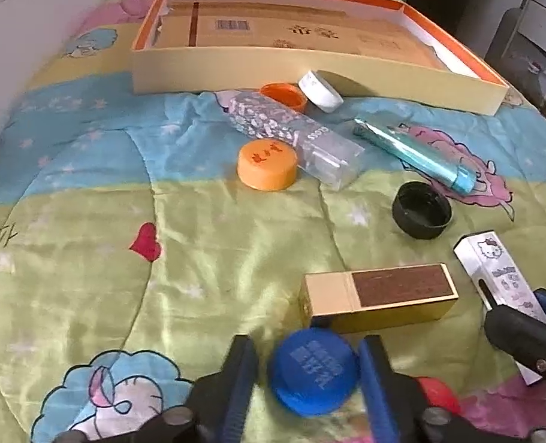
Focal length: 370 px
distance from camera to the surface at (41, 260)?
13.7 cm
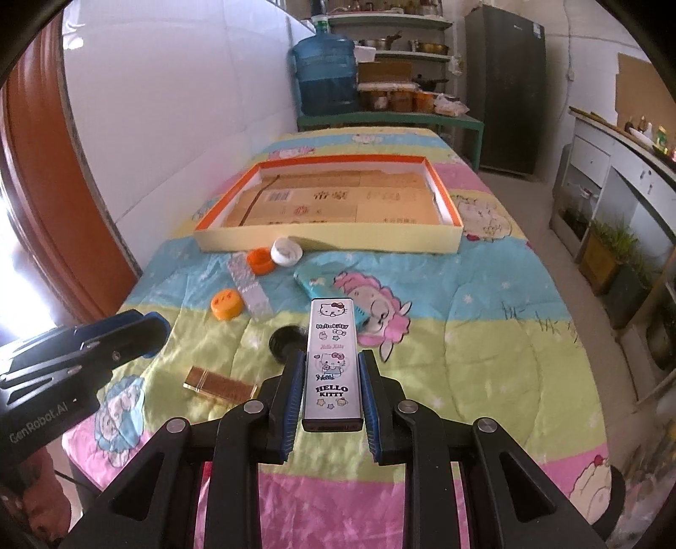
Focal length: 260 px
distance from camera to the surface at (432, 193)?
33.8 cm
